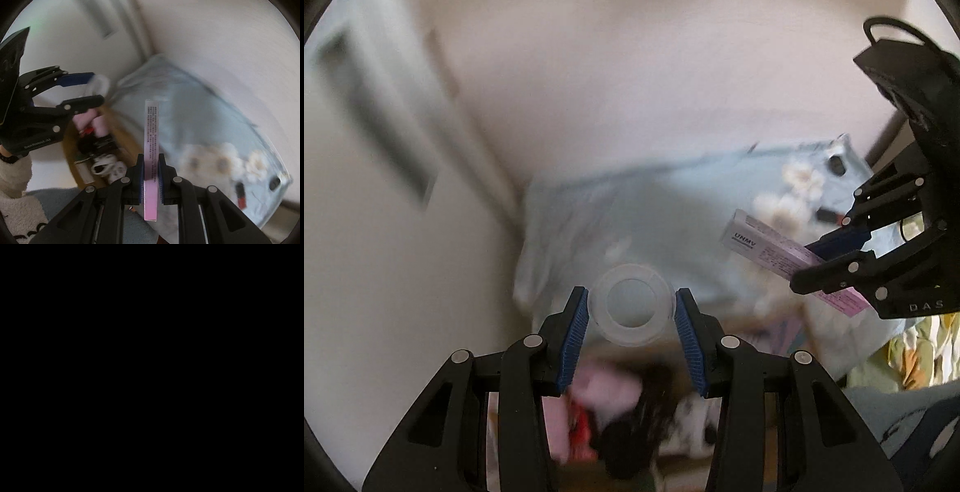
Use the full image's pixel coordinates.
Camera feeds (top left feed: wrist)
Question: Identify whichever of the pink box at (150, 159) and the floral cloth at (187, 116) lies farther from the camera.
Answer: floral cloth

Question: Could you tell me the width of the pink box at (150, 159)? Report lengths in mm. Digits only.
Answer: 14

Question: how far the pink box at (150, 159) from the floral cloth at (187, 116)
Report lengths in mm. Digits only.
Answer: 240

